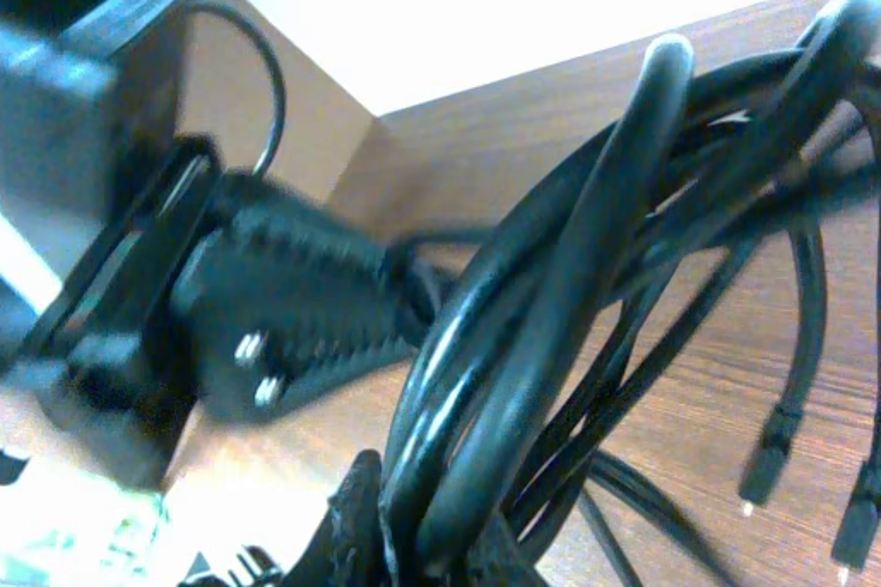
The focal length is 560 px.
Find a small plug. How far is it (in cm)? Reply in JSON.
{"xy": [768, 457], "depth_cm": 35.0}
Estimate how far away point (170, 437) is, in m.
0.158
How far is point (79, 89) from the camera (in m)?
0.106
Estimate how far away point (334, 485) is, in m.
0.635
